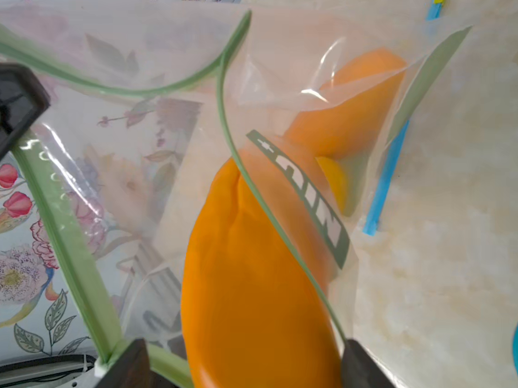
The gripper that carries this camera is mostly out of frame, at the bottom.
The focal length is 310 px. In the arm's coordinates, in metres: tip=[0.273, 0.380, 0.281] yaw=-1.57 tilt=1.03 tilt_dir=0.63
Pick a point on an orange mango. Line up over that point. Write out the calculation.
Orange mango: at (258, 327)
Spot straight below the gripper: (251, 361)
Error right in the image ≈ 0.001 m
Error up in the image ≈ 0.010 m
Image right, in the arm's axes = (cos(yaw), sin(yaw)) = (cos(-1.57), sin(-1.57)) = (0.001, -1.000)
Image up, in the arm's axes = (-sin(yaw), cos(yaw)) = (1.000, 0.001)
Move = error right × image right + error up × image up = 0.001 × (0.001, -1.000) + 0.010 × (1.000, 0.001) = (0.010, -0.001) m
Target = tip + move = (0.273, 0.380) + (0.010, -0.001) = (0.283, 0.379) m
Length of the move = √(0.010² + (-0.001)²) = 0.010 m
Lined up to begin with (within 0.02 m)? 0.010 < 0.02, so yes
